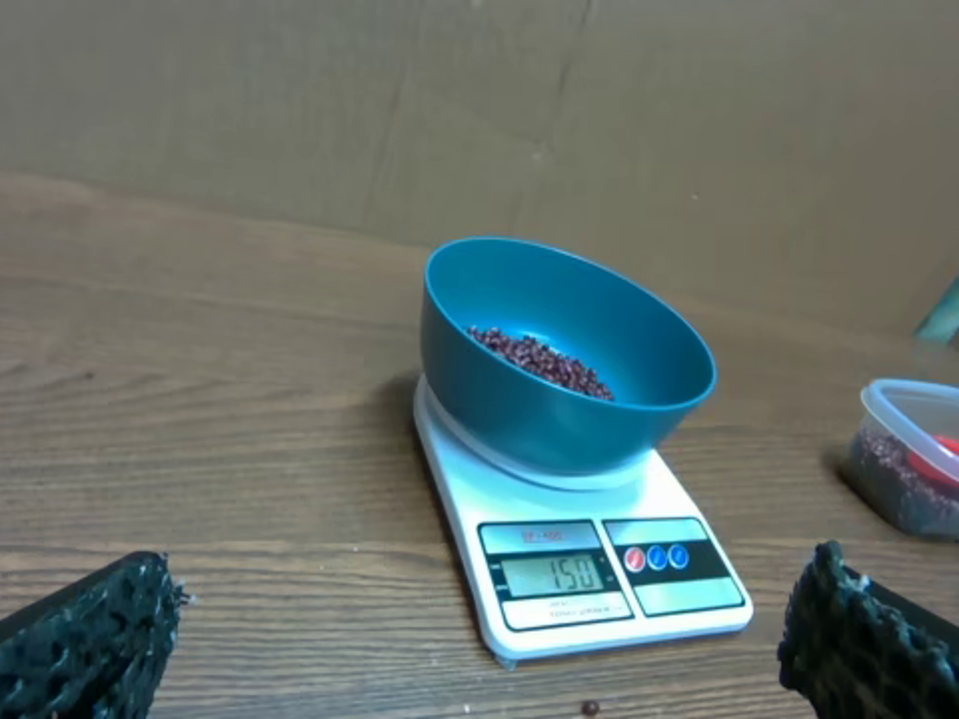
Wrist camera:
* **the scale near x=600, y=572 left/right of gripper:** right
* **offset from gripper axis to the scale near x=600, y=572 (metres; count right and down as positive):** [0.052, 0.159]
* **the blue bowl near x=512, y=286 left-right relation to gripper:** right
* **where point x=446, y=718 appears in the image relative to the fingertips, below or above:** below
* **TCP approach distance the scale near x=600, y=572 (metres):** 0.169
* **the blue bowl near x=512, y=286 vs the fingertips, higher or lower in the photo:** higher
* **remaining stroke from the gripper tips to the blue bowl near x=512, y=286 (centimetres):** 33.8
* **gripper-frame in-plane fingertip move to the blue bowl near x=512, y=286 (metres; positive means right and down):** [0.012, 0.073]
